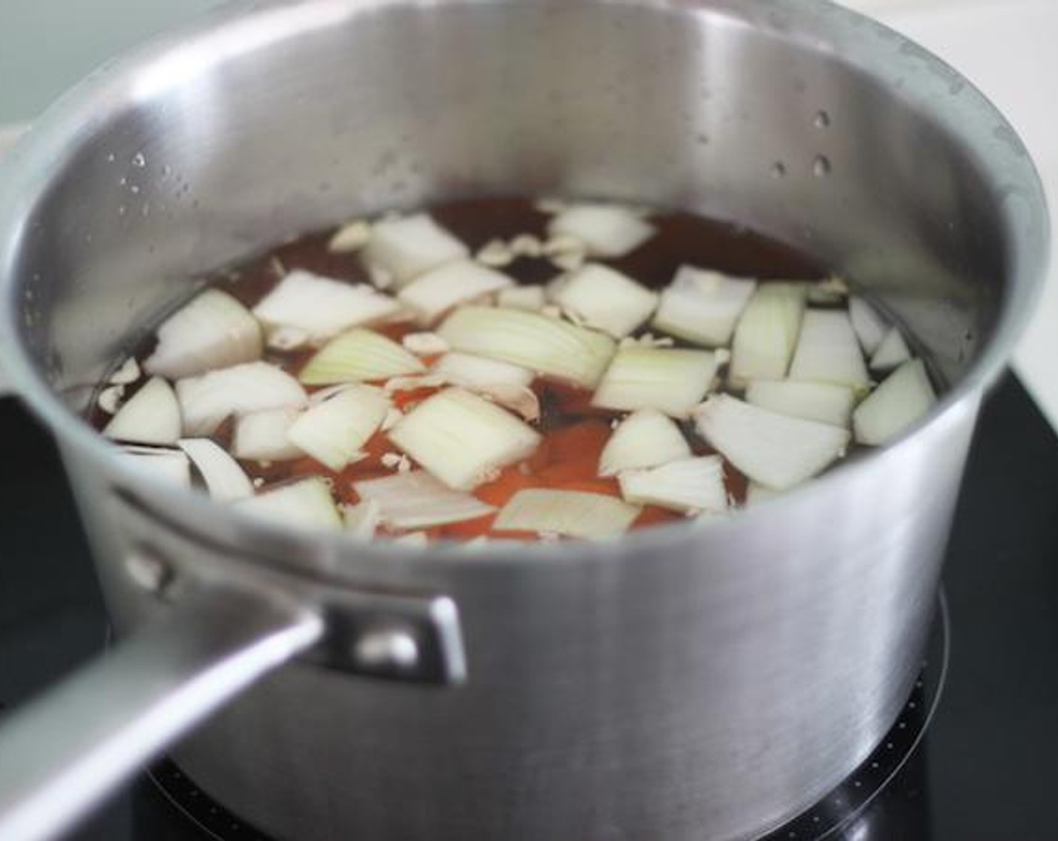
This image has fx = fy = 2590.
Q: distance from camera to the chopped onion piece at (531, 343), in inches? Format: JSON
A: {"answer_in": 19.2}
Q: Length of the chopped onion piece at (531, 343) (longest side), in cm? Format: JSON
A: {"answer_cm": 3.2}
